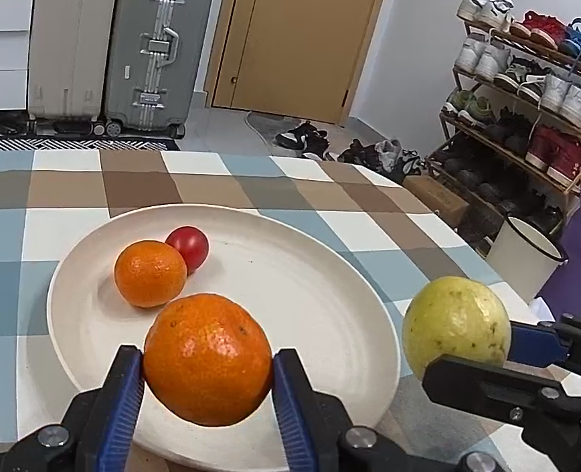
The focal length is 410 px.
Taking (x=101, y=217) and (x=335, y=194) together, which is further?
(x=335, y=194)

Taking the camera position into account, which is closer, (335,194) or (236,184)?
(236,184)

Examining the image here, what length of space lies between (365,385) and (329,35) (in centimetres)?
299.9

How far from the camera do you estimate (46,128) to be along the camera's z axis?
156.9cm

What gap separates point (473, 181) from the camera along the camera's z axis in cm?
167.5

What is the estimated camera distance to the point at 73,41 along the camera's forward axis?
1409mm

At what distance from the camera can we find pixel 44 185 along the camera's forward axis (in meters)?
0.318

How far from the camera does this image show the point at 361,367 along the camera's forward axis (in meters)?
0.248

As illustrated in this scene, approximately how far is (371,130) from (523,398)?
3147 mm

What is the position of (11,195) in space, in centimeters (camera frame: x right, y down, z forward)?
(-23.4, -3.8, 29.1)

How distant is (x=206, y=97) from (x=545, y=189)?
213.6cm

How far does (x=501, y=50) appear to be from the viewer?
5.167ft

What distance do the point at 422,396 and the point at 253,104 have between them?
2.835 m

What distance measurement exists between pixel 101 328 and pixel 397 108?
9.622 feet

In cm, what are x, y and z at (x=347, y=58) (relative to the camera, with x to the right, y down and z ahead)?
(48.2, -135.7, 296.9)

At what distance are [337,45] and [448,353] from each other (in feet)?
10.184

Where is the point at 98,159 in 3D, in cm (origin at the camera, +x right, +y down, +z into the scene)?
(-19.4, -8.2, 38.6)

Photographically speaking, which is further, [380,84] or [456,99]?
[380,84]

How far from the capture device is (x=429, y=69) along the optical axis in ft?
8.230

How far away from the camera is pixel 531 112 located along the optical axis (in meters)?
1.502

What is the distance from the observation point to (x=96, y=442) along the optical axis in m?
0.067

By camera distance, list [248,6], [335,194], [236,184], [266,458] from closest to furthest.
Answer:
[266,458], [236,184], [335,194], [248,6]

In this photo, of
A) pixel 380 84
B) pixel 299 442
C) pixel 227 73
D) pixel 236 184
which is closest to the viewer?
pixel 299 442
